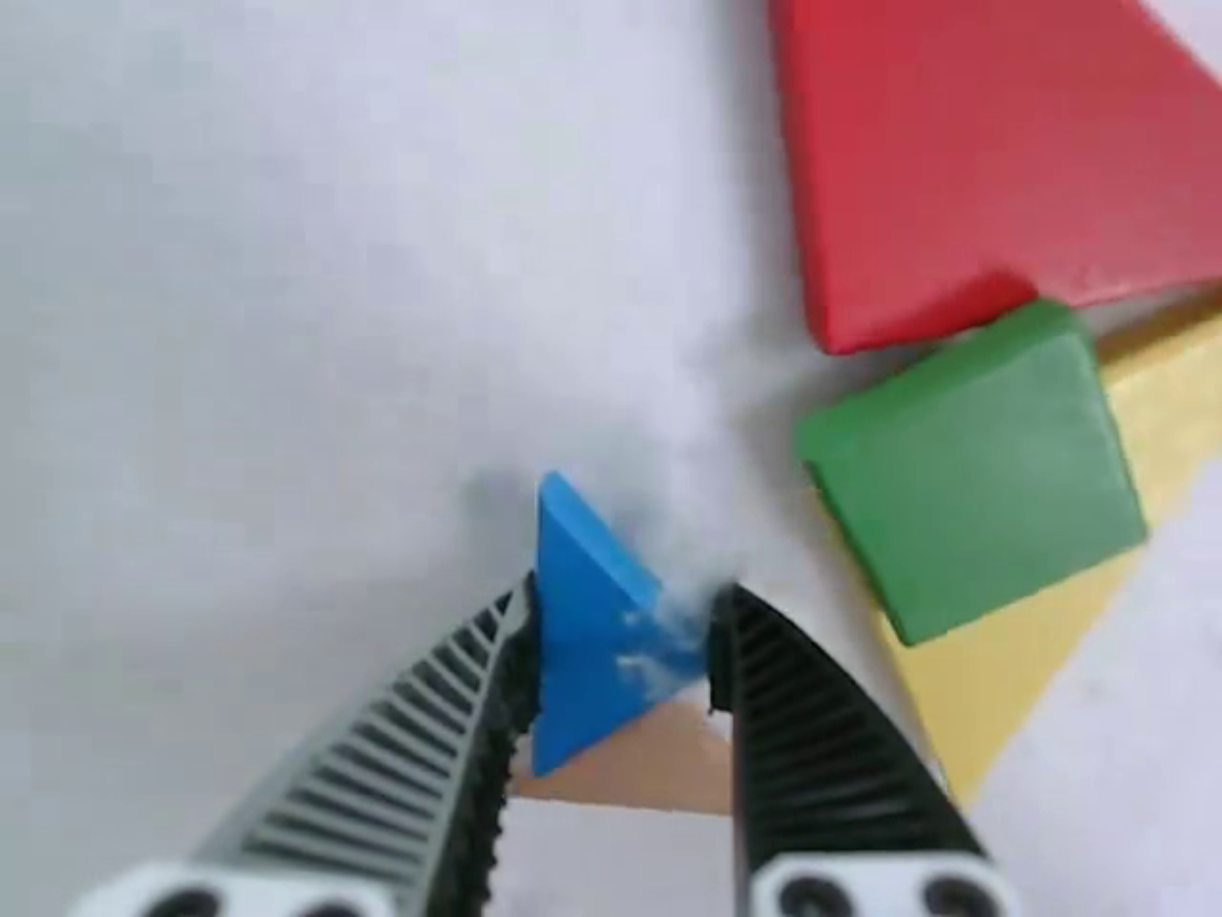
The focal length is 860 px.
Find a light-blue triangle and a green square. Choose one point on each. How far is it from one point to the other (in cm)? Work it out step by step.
Light-blue triangle: pixel (583, 640), depth ≈ 11.6 cm
Green square: pixel (974, 469), depth ≈ 10.8 cm
Difference in the image plane ≈ 5.4 cm
Depth difference = 11.6 - 10.8 = 0.8 cm
Straight-line distance = √(difference in the image plane² + depth difference²) = √(5.4² + 0.8²) = 5.5 cm
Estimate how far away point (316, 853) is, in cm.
7.9
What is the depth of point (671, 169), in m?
0.105
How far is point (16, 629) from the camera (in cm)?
13.3
